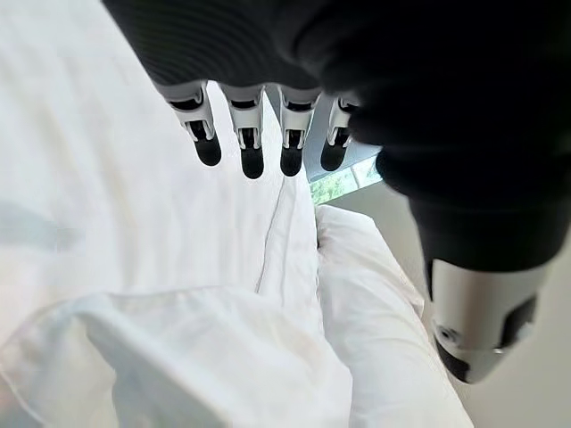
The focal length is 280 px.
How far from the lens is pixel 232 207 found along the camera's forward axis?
534 millimetres

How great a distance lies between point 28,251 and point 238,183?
432 millimetres

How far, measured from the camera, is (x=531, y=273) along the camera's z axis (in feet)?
0.216

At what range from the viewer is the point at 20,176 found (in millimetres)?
209

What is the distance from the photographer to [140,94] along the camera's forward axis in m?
0.375

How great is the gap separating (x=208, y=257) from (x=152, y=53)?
34.7cm

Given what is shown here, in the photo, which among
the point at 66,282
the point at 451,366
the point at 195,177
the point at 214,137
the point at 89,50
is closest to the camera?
the point at 451,366

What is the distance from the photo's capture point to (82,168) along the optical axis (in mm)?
259

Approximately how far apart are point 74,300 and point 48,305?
17 millimetres

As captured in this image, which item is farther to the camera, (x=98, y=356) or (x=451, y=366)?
(x=98, y=356)

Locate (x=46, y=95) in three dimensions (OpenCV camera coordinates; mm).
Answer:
(-219, -121, 250)

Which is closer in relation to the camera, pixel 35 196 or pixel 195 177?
pixel 35 196

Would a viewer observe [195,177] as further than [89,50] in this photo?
Yes

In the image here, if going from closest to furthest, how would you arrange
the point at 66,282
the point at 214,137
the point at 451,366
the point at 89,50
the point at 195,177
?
1. the point at 451,366
2. the point at 214,137
3. the point at 66,282
4. the point at 89,50
5. the point at 195,177

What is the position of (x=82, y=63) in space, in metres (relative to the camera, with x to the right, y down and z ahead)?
(-0.223, -0.178, 0.299)

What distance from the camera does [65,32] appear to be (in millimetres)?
290

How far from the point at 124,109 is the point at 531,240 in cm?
40.2

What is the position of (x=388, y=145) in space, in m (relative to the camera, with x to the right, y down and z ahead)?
(0.022, -0.019, 0.064)

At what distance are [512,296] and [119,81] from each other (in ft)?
1.423

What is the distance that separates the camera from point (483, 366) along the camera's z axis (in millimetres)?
92

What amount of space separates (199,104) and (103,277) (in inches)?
7.56

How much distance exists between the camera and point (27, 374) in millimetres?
175

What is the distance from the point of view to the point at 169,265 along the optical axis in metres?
0.321
